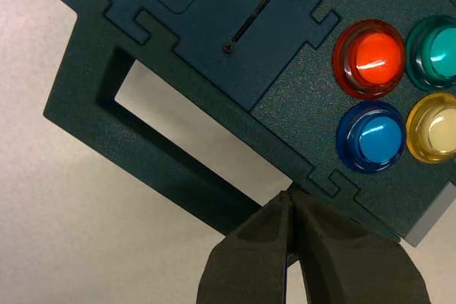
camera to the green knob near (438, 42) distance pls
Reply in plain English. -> The green knob near (438, 42) appears at a camera distance of 134 mm.
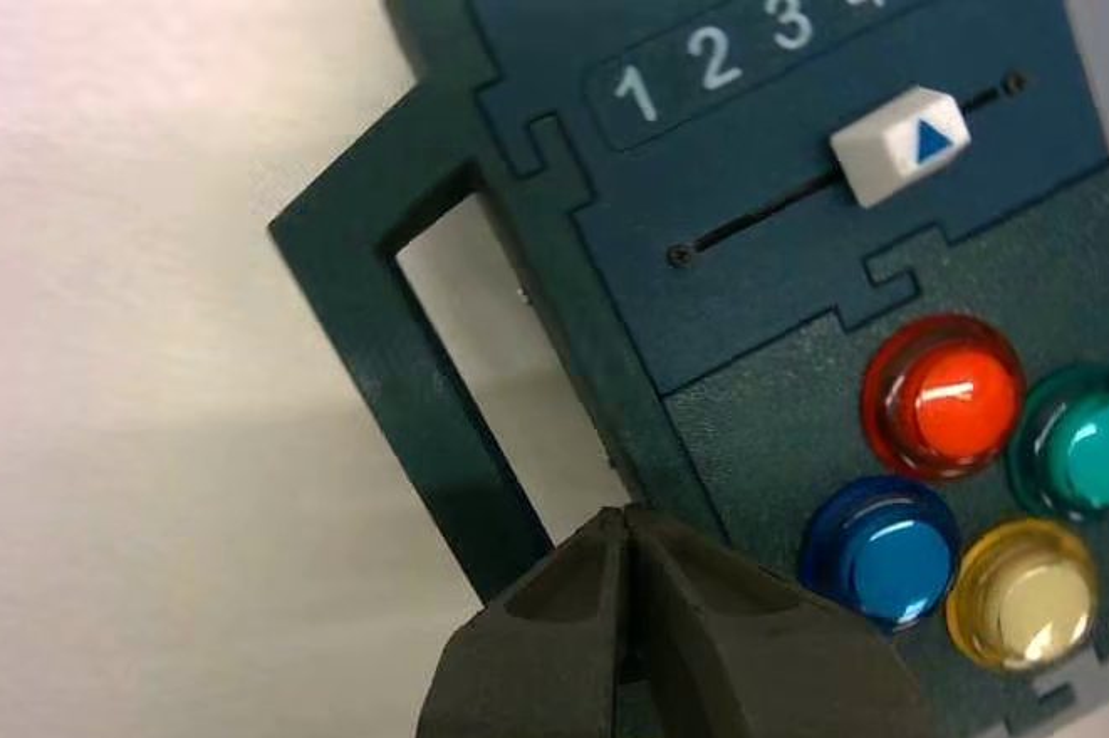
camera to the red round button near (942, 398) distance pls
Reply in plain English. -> The red round button near (942, 398) appears at a camera distance of 135 mm.
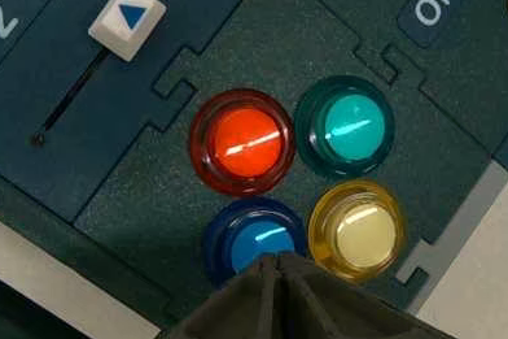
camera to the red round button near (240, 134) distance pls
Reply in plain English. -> The red round button near (240, 134) appears at a camera distance of 170 mm.
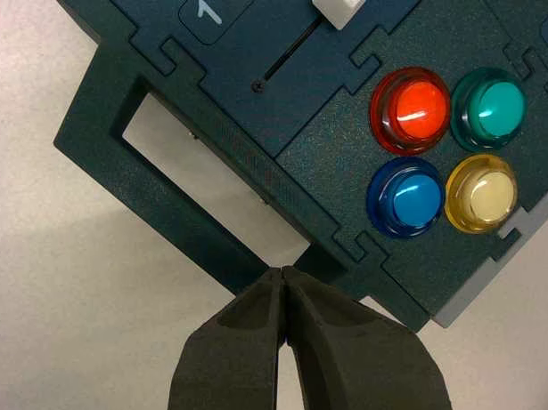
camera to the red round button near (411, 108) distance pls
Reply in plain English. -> The red round button near (411, 108) appears at a camera distance of 143 mm.
